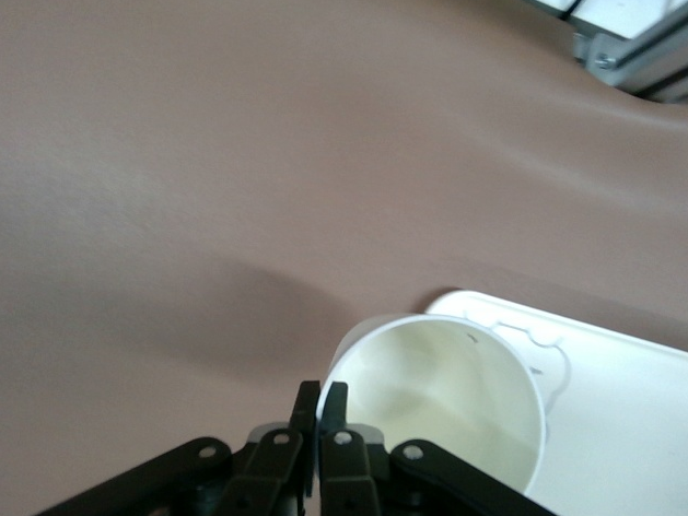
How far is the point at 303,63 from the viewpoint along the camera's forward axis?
29.8 centimetres

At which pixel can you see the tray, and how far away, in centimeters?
(636, 433), 30.9 centimeters

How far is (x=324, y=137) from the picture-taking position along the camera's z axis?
29.8 centimetres

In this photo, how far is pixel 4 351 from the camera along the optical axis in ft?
0.902

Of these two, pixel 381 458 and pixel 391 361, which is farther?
pixel 391 361

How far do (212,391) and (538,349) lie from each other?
0.759ft

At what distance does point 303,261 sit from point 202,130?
4.45 inches

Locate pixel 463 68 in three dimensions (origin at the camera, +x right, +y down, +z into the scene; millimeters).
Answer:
(87, -139, 308)

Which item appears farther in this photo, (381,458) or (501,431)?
(501,431)

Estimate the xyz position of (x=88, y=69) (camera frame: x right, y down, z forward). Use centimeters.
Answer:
(-17.2, -12.7, 28.5)

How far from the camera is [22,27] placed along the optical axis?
282 millimetres

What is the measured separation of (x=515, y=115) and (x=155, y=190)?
26.1 cm

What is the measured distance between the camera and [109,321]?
0.923ft

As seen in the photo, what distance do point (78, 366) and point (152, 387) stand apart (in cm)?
5.0

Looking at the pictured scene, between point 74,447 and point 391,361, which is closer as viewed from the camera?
point 391,361

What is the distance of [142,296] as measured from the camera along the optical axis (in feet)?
0.931

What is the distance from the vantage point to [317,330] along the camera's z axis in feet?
0.963

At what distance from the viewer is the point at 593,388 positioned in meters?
0.306
